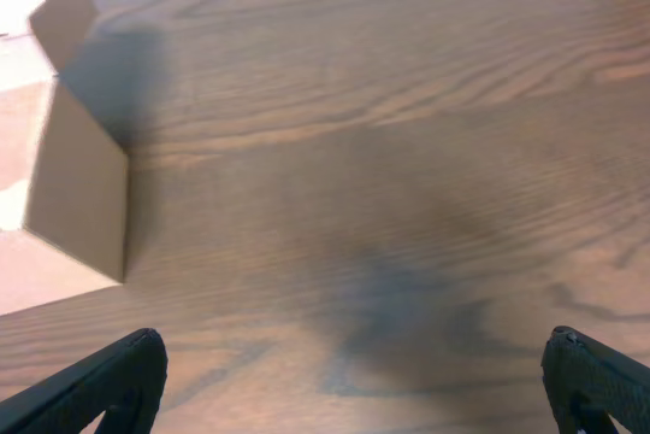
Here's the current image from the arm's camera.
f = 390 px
Question: Distance between end-effector fingertips and the box at pixel (x=47, y=162) (cm)? Round it. Tell me briefly.
Answer: My estimate: 27 centimeters.

